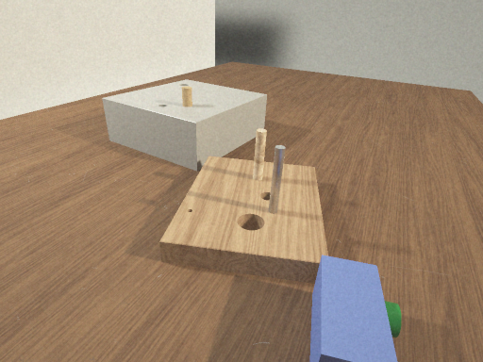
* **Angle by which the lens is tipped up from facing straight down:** 61 degrees
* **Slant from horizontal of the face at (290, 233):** 0 degrees
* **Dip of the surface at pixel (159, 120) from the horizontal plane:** 90 degrees
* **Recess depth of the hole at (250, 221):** 1 cm
